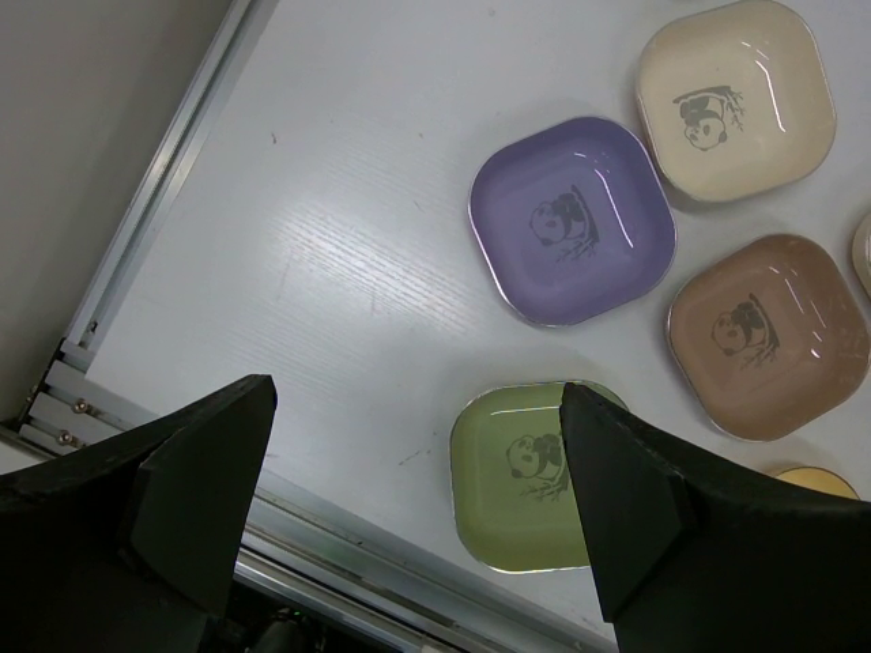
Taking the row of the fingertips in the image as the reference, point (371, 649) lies below it.
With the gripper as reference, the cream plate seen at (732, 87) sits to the right.
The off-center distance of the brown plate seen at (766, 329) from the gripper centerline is 10.9 inches right.
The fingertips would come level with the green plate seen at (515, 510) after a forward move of 3.2 inches.
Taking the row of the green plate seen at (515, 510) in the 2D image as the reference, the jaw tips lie above it.
